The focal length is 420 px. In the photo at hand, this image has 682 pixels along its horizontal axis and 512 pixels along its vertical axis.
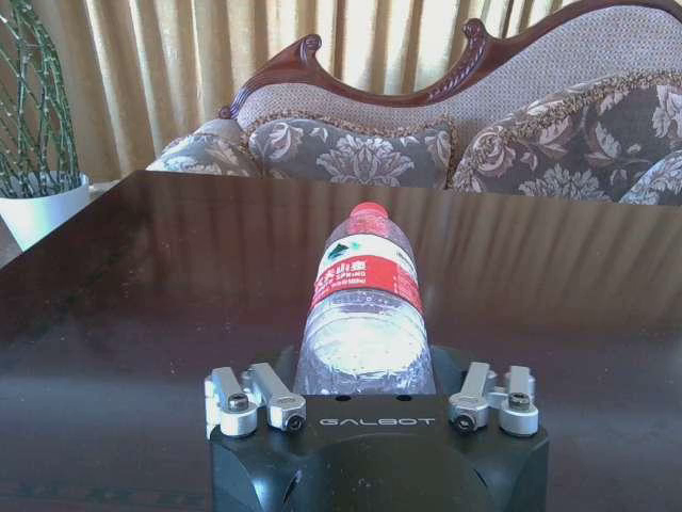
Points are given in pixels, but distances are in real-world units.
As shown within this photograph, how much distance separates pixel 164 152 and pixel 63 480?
4.095ft

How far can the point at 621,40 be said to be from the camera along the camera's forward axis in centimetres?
137.8

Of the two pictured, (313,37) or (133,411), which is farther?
(313,37)

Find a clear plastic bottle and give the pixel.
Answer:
(363, 309)

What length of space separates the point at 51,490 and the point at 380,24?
6.838 feet

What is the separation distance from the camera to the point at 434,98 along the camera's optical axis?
60.33 inches

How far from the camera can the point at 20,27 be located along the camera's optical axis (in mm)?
1364

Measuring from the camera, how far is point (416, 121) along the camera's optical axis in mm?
1492

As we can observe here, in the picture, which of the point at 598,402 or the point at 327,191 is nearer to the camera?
the point at 598,402

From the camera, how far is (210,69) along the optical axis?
2030mm

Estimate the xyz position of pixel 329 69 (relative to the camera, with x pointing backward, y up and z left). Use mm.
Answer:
(-1981, 911, 63)

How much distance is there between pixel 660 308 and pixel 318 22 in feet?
6.468

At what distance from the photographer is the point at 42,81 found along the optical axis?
57.50 inches

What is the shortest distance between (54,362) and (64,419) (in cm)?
4.7

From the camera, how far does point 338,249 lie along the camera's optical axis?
0.809ft

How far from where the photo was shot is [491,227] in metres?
0.411

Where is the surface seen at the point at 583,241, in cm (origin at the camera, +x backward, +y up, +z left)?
(-39.3, 1.9, -22.6)
